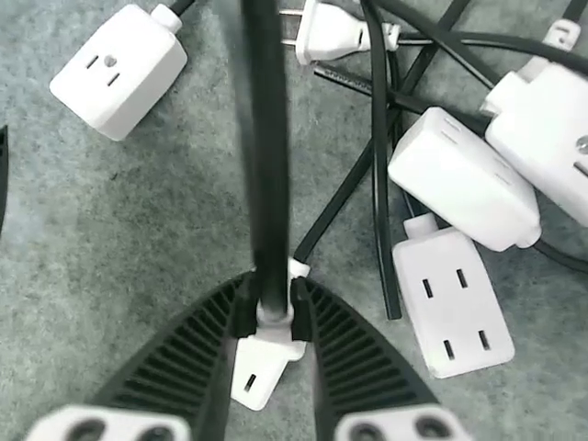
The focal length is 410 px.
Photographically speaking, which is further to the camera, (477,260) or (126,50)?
(126,50)

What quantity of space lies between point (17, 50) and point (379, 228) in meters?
0.188

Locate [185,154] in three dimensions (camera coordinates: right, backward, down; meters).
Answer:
(-0.051, -0.180, -0.029)

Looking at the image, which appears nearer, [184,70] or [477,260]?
[477,260]

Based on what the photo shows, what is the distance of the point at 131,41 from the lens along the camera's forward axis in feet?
0.536

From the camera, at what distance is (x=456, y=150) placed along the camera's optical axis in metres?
0.131

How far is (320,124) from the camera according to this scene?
170 mm

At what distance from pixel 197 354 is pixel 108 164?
0.125m

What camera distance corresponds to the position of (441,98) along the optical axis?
16.3cm

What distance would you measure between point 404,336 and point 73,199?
15.6cm

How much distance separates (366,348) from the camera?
0.097m

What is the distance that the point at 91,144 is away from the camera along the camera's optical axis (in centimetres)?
18.8

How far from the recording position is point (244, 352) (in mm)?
153

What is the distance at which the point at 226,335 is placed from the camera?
100 millimetres

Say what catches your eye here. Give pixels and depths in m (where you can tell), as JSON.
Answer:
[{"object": "white block", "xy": [263, 361], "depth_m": 0.152}, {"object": "black cord", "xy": [266, 185]}]

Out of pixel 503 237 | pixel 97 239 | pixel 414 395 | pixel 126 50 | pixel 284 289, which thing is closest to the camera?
pixel 414 395

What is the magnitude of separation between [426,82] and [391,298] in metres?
0.085

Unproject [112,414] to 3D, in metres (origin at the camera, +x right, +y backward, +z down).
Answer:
(-0.033, -0.073, 0.034)
